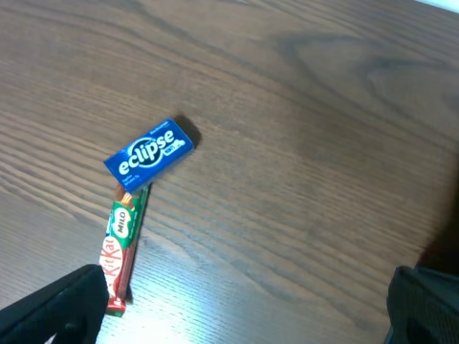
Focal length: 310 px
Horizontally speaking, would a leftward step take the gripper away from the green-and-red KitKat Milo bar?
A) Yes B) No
B
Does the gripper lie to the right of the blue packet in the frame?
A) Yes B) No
A
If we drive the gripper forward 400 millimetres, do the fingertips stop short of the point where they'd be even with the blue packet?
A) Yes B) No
B
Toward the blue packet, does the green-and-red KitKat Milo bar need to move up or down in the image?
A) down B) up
B
